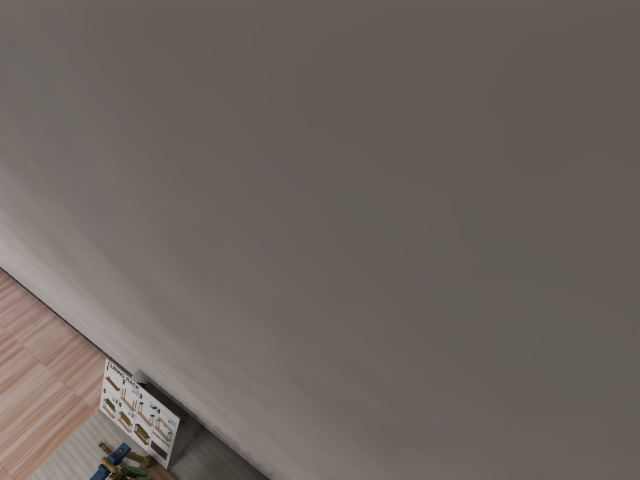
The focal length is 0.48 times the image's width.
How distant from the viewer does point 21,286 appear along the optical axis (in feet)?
8.55

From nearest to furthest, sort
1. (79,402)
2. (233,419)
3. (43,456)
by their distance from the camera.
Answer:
(233,419), (43,456), (79,402)

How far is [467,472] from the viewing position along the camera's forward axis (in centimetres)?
20.3

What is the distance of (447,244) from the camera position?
3.93 inches

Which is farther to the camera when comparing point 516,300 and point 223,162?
point 223,162

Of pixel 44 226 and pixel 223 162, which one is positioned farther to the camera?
pixel 44 226

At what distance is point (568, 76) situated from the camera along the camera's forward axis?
61 mm

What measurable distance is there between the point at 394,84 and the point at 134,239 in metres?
0.26

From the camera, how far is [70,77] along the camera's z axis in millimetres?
157

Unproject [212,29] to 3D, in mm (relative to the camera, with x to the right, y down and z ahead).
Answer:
(-32, -63, 96)

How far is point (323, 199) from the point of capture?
0.12 meters

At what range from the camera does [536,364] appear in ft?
0.37

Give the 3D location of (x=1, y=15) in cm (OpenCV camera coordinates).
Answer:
(-15.4, -10.8, 15.5)

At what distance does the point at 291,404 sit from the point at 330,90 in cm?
32.7

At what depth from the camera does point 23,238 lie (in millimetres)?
655

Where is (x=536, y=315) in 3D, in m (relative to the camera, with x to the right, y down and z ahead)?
(0.067, 0.023, 0.099)

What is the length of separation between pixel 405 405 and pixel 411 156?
0.16 m

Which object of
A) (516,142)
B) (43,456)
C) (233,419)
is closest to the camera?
(516,142)

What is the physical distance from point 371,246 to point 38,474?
6.109 feet

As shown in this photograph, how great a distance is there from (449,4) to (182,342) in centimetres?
47.5

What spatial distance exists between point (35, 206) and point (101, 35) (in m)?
0.38

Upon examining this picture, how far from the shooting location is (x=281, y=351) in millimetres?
246

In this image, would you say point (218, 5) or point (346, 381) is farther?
point (346, 381)
